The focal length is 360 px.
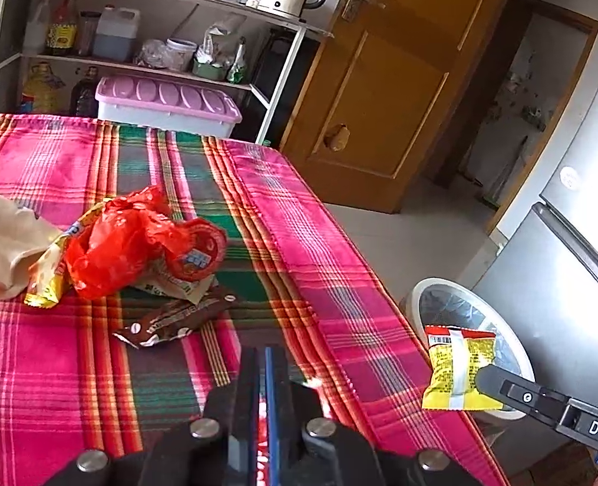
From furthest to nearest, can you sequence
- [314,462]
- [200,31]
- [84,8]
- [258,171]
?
[200,31] > [84,8] > [258,171] > [314,462]

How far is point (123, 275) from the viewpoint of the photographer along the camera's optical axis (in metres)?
0.18

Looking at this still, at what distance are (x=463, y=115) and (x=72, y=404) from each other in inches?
126.51

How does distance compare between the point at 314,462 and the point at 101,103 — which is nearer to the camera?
the point at 314,462

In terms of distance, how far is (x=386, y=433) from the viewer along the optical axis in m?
0.22

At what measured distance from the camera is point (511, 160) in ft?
11.09

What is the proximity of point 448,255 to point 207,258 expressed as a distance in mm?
1898

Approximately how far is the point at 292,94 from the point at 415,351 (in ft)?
4.23

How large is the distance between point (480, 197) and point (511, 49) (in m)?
1.51

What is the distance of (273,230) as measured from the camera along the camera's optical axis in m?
0.36

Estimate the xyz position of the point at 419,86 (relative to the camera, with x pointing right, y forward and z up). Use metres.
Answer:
(0.555, 1.470, 0.707)

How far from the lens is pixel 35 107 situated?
110.2cm

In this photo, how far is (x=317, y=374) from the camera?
0.24 metres

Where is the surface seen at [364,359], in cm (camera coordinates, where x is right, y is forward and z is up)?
(5.2, 26.9, -8.9)

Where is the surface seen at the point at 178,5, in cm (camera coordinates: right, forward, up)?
(-46.9, 121.8, 100.9)

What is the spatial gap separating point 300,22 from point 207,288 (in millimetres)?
1122

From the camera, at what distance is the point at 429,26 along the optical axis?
4.202 ft

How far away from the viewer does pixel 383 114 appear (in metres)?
1.51

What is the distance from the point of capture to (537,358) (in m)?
0.67

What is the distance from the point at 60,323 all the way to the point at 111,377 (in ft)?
0.16

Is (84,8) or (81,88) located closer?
(84,8)

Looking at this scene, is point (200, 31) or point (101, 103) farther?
point (200, 31)

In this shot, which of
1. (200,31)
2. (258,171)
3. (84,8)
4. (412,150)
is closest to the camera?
(258,171)
